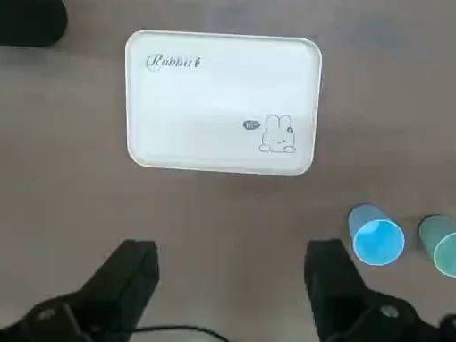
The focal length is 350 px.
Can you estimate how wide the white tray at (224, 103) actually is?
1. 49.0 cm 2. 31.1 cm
2.
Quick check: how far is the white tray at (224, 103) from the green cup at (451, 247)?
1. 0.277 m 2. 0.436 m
2.
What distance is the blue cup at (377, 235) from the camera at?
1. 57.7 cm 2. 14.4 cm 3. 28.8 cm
1.
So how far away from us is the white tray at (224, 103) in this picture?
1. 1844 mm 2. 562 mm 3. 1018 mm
2.
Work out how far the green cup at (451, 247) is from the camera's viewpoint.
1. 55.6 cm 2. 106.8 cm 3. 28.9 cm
1.
